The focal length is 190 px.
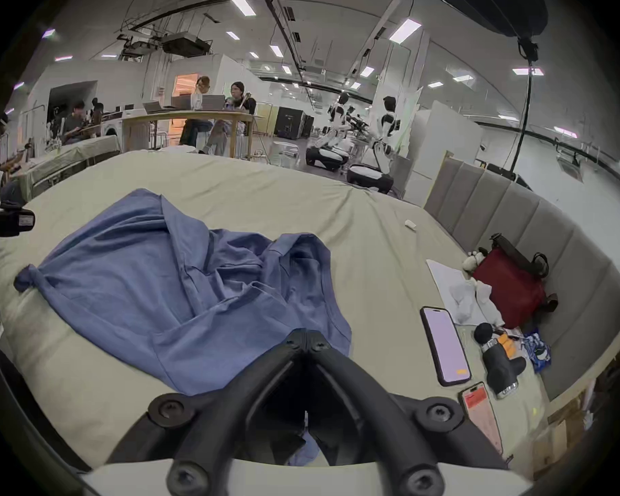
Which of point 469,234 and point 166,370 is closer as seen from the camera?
point 166,370

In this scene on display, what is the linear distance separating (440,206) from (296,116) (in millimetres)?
7520

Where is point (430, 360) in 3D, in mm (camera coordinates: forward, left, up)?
(234, -190, -178)

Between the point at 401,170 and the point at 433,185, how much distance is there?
2.45m

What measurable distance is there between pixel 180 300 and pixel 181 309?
16mm

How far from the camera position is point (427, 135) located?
2.19m

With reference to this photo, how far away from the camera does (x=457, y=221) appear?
0.69 meters

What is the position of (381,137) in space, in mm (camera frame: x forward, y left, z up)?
(2277, -995, 1531)

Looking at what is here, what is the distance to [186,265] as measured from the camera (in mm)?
252

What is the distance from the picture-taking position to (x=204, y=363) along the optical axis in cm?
16.8

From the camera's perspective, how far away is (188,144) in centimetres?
206.9

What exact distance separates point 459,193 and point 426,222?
221 millimetres

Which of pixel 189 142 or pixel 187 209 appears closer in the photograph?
pixel 187 209

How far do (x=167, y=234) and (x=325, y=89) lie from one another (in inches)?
331.43

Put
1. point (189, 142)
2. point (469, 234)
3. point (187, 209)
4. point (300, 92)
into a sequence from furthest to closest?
point (300, 92) > point (189, 142) > point (469, 234) > point (187, 209)

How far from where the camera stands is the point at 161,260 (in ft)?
0.87

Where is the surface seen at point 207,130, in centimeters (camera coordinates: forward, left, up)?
(222.9, 149.9, 170.6)

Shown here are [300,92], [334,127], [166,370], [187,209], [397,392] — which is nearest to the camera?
[166,370]

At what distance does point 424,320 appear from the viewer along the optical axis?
0.30m

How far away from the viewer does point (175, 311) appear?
21.0 centimetres

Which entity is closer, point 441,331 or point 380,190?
point 441,331

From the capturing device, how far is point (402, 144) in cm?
279.8

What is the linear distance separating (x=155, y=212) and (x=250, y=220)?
9.23 inches
